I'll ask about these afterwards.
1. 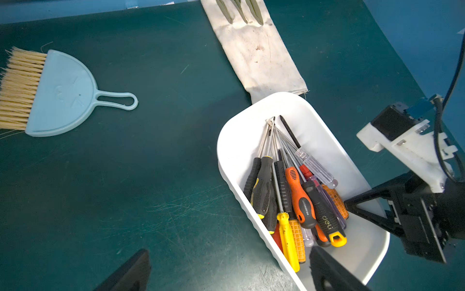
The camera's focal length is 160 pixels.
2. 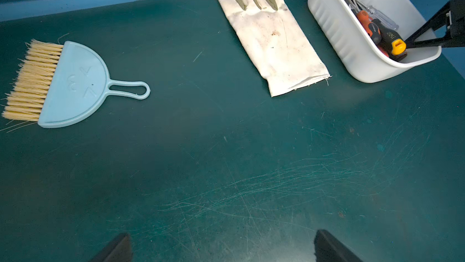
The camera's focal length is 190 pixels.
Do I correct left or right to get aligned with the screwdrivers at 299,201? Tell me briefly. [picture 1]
Right!
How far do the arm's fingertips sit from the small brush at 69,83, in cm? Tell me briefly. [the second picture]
About 25.9 cm from the small brush at 69,83.
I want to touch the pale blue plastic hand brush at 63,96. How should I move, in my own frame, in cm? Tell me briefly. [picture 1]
I'd say 22.2 cm left, 5.3 cm up and 16.2 cm forward.
